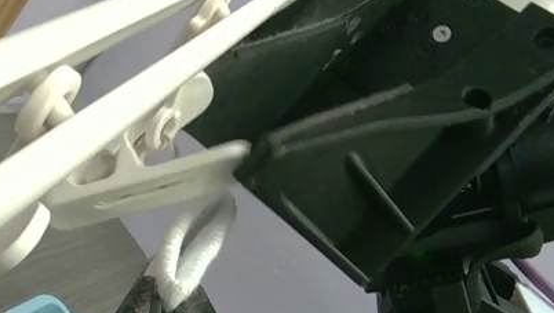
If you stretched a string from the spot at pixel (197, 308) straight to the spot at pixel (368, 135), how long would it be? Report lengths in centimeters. Approximately 7.1 cm.
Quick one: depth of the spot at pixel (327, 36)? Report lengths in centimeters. Around 19.7 cm.
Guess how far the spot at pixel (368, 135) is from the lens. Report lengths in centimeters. Depth: 16.4 cm.
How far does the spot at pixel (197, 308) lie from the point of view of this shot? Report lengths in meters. The spot at pixel (197, 308) sits about 0.116 m away.
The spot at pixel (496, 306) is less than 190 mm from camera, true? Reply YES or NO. NO.
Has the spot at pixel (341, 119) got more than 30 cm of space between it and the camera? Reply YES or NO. NO.
